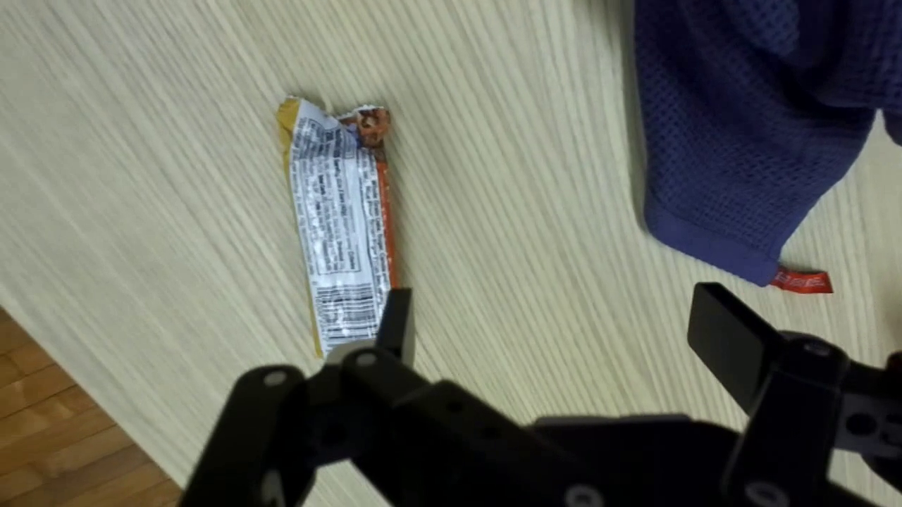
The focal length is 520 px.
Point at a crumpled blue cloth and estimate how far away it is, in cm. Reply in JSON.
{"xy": [740, 141], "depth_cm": 24.6}
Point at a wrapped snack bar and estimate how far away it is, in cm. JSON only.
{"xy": [338, 225], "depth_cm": 23.2}
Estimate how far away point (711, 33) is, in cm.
20.1
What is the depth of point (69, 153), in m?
0.225
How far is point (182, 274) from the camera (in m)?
0.252
